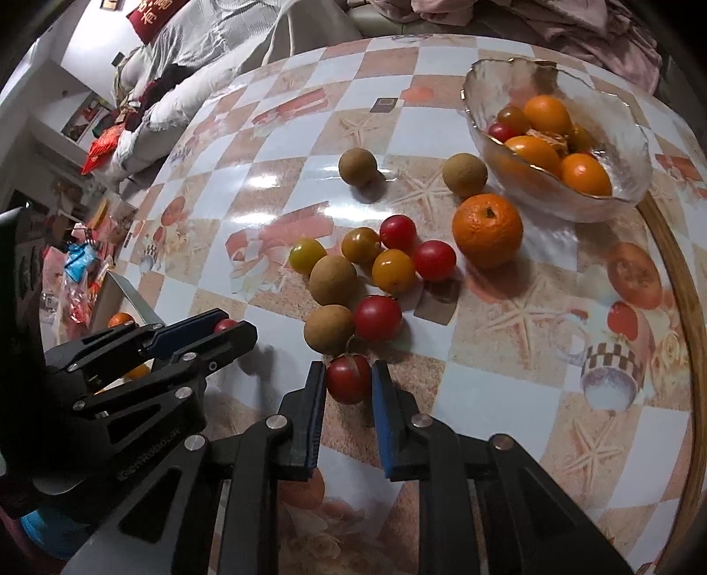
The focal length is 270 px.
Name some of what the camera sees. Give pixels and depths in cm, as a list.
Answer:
- yellow-green tomato [308,255]: 15.0 cm
- large orange [487,230]: 10.6 cm
- darker red tomato [348,384]: 11.5 cm

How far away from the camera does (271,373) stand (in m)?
0.158

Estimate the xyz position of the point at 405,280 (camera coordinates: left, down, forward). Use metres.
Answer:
(-0.028, -0.011, 0.130)

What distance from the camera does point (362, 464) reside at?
0.125 m

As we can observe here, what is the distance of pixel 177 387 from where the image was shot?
95 mm

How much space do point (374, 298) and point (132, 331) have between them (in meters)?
0.144

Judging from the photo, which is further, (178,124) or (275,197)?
(178,124)

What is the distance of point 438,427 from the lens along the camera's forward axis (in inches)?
2.82

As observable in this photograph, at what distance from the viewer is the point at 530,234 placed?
0.123 metres

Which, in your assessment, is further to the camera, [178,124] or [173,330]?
[178,124]

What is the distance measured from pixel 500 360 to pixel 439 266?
55mm

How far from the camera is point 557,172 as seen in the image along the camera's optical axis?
0.322ft

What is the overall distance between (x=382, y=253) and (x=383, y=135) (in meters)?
0.112

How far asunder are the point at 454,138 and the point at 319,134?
4.50 inches

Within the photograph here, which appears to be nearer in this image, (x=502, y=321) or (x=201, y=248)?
(x=502, y=321)

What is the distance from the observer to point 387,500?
0.114m

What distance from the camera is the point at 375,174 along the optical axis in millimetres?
169

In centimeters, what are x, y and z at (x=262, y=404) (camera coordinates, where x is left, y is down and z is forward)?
(5.2, 6.3, 15.5)
